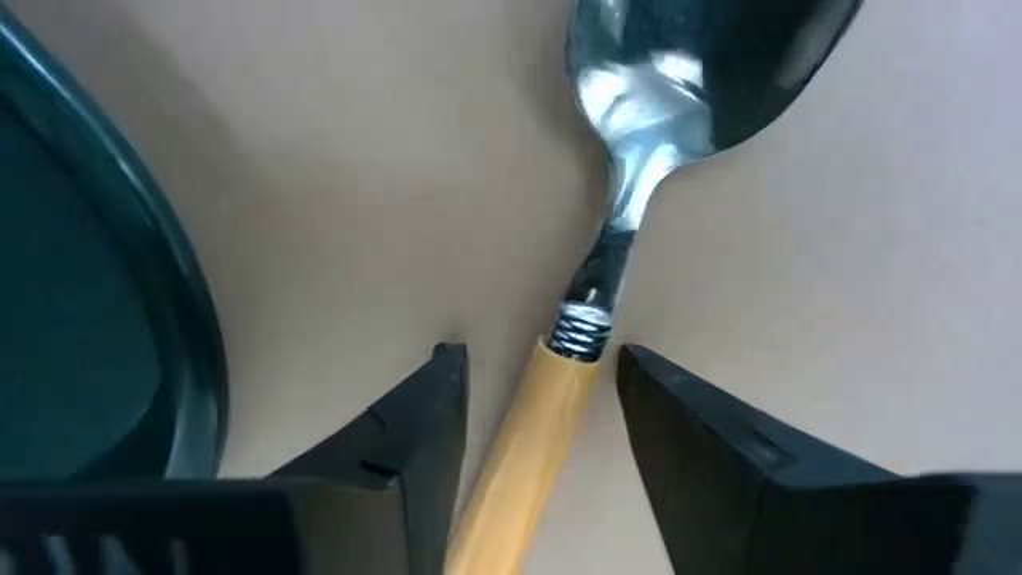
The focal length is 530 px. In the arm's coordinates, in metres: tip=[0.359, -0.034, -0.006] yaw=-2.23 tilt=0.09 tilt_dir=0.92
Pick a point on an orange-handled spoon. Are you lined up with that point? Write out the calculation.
Orange-handled spoon: at (558, 398)
Where the gripper would land: (560, 375)
Gap right in the image ≈ -0.001 m
Gap up in the image ≈ 0.001 m
Image right, in the arm's axes = (cos(yaw), sin(yaw)) = (cos(-2.23), sin(-2.23)) = (-0.612, -0.790)
Image up, in the arm's axes = (-sin(yaw), cos(yaw)) = (0.790, -0.612)
Move = gap right × image right + gap up × image up = -0.001 × (-0.612, -0.790) + 0.001 × (0.790, -0.612) = (0.001, 0.000) m
Target = tip + move = (0.359, -0.034) + (0.001, 0.000) = (0.360, -0.034) m
Length of the move = √(0.001² + 0.000²) = 0.001 m
Lined up (within 0.02 m)? 0.001 < 0.02, so yes
